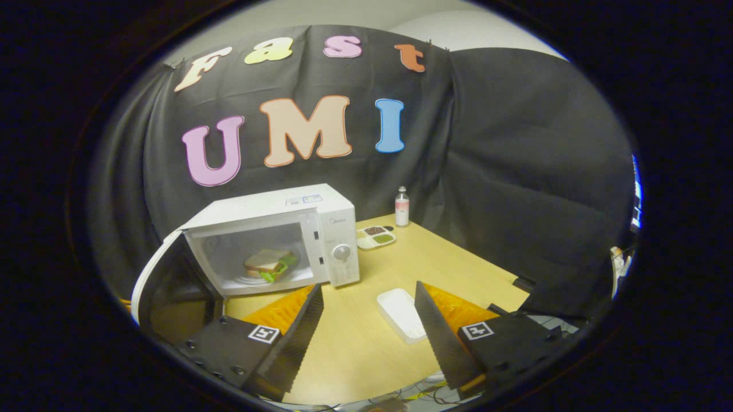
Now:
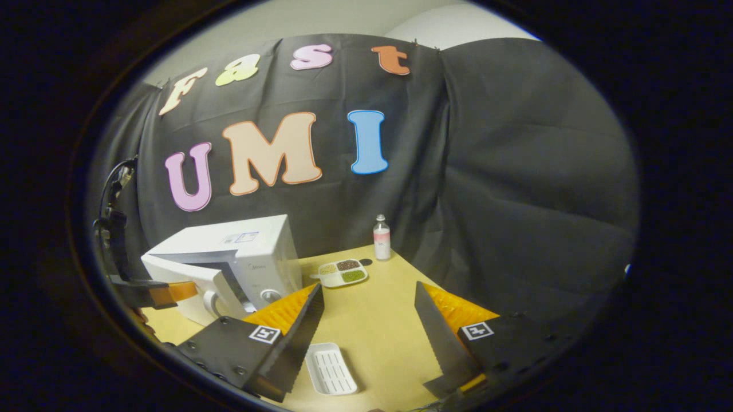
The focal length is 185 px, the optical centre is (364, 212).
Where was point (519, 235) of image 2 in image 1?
[509, 209]
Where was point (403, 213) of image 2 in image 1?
[414, 188]
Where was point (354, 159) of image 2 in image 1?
[378, 139]
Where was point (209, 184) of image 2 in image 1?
[239, 157]
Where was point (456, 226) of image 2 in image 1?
[455, 201]
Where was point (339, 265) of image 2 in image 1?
[367, 231]
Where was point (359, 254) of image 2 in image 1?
[379, 223]
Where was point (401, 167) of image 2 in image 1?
[414, 149]
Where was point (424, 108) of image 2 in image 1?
[434, 101]
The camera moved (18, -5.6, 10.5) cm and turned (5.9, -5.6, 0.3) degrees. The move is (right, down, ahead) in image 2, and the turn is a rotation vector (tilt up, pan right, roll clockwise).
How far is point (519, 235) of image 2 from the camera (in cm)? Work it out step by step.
Same point in image 1: (509, 209)
Lens distortion: too large to triangulate
Depth by eye ≈ 55.6 cm
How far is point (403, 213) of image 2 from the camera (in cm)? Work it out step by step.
Same point in image 1: (414, 188)
Lens distortion: small
Without the rotation = (414, 188) rotated by (-5.9, 5.6, -0.3) degrees = (433, 206)
Disparity in x = 433 − 403 = 30 px
Pixels from centre = 433 − 364 = 69 px
Depth = (focal length × move right − pixels from centre × move ahead) / disparity = (185 × 18 − 69 × 10.5) / 30 = (3330 − 724.5) / 30 = 2605.5 / 30 = 86.8 cm
